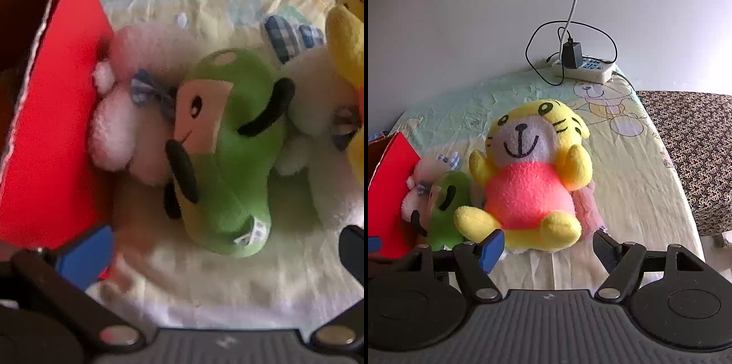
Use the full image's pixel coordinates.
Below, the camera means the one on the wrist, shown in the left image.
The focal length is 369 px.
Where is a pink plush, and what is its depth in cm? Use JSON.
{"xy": [123, 126], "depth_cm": 22.6}
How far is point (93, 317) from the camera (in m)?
0.06
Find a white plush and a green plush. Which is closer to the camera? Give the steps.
White plush: at (322, 155), depth ≈ 22.1 cm
Green plush: at (232, 146), depth ≈ 19.9 cm
Compare the depths: 19.9 < 22.1
Answer: green plush
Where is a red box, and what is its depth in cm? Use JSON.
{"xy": [29, 126], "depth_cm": 15.9}
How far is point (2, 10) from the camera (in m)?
0.23
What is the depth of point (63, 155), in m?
0.19
